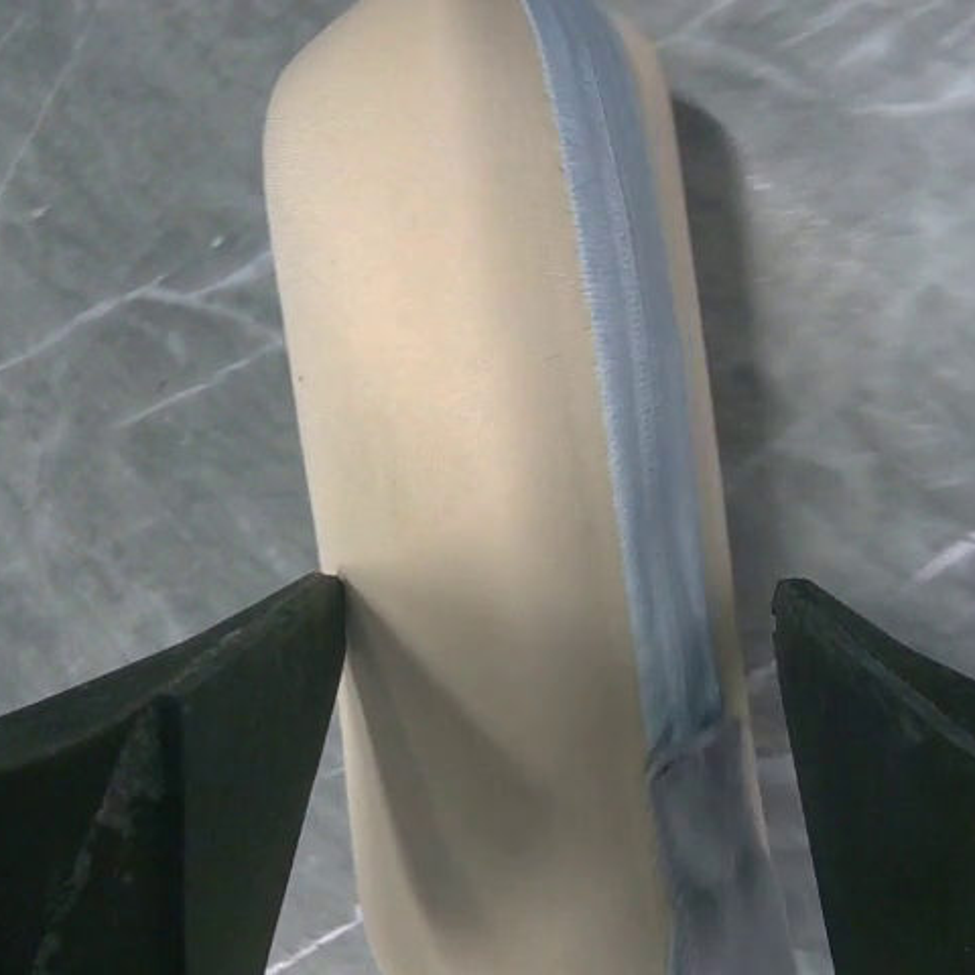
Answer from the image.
Q1. What is the distance that the fingertips are from the case? I need it in meters. Reply in plain English.
A1. 0.038m away.

